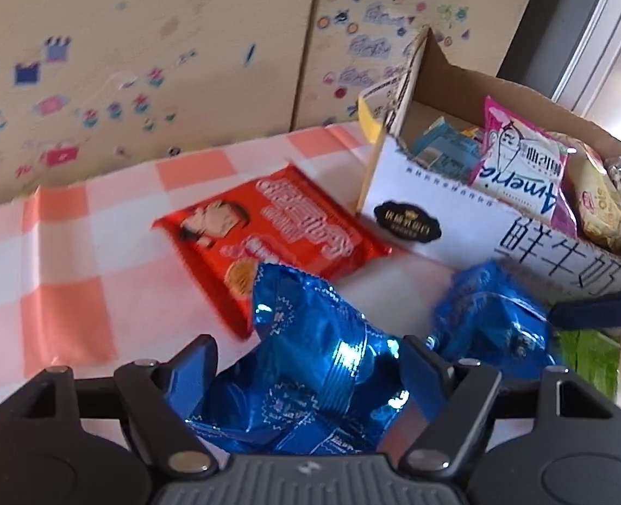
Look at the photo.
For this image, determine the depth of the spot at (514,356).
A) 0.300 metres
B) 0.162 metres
B
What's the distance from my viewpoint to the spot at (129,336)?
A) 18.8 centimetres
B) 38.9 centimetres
A
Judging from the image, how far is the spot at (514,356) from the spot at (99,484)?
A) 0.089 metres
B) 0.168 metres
B
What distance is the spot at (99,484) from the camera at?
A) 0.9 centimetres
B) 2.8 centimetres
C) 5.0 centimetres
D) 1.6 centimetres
C
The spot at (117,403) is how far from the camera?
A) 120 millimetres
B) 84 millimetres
B
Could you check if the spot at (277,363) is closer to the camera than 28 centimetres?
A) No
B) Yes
B
